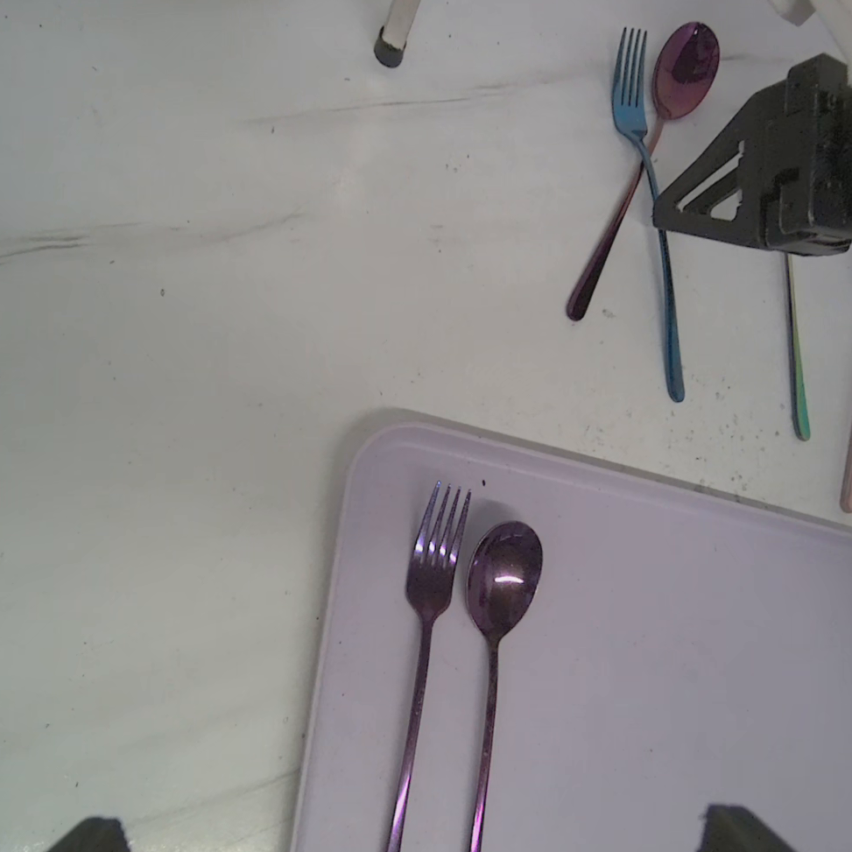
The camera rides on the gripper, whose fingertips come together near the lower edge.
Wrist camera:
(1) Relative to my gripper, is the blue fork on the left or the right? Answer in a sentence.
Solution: I'm going with right.
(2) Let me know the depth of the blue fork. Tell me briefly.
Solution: Roughly 37.0cm from the viewpoint.
